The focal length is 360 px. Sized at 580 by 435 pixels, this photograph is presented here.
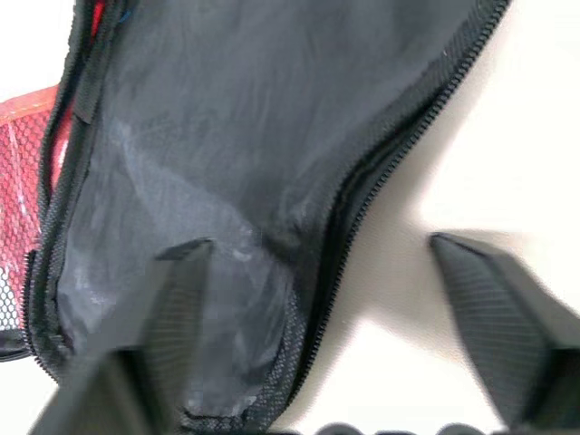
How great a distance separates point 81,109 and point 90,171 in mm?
28

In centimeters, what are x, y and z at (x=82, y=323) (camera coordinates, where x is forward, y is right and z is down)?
(15.2, -8.6, 4.5)

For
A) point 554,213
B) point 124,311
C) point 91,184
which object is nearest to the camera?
point 124,311

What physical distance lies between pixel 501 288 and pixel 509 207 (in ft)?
0.126

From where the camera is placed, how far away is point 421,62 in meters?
0.096

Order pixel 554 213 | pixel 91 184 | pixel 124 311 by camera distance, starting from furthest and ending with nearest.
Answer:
pixel 91 184 → pixel 554 213 → pixel 124 311

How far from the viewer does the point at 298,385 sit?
0.115m

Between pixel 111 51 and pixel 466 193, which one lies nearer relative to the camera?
pixel 466 193

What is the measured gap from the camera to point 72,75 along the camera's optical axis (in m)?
0.159

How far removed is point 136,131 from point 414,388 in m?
0.139

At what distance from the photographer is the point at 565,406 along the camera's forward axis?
64mm

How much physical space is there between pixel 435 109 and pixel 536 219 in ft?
0.138

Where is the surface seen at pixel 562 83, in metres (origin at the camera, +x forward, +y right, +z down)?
(0.098, 0.077, -0.037)

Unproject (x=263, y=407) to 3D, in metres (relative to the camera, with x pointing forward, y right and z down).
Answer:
(0.111, -0.007, 0.059)

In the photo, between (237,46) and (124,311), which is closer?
(124,311)

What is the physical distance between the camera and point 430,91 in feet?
0.303

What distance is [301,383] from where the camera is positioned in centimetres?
11.6

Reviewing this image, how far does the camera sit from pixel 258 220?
119 mm

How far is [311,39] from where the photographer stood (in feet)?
0.383

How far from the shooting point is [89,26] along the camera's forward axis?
0.159m

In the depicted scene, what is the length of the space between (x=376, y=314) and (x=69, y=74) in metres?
0.163

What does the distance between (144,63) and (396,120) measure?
0.113 metres
